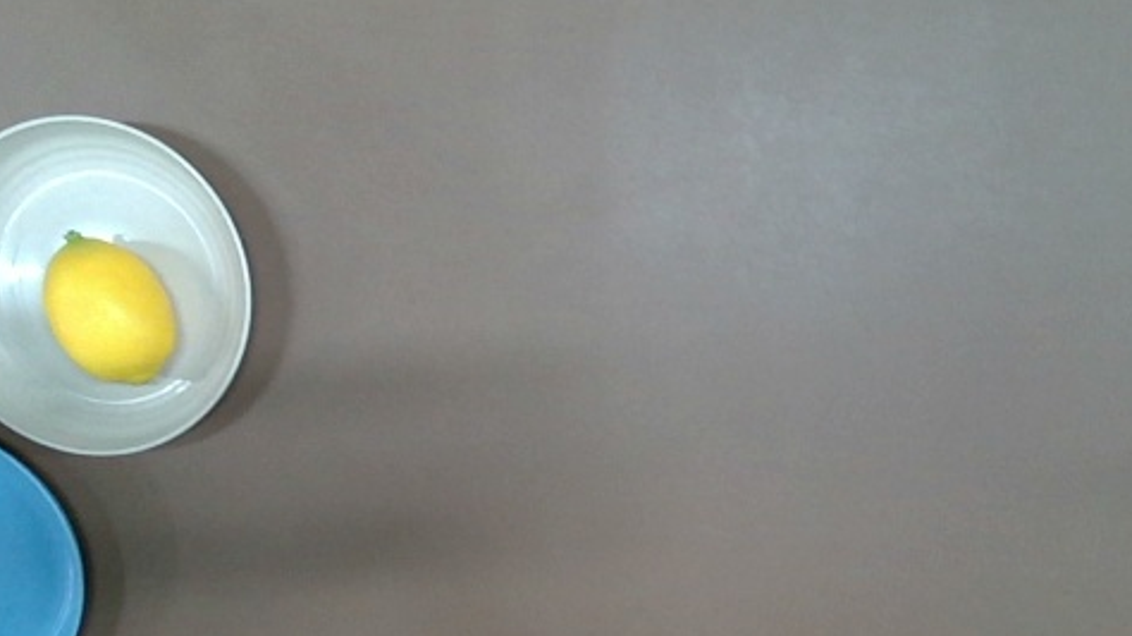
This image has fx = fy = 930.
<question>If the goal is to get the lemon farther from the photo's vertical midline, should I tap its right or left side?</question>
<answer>right</answer>
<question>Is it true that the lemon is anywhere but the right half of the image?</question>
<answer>yes</answer>
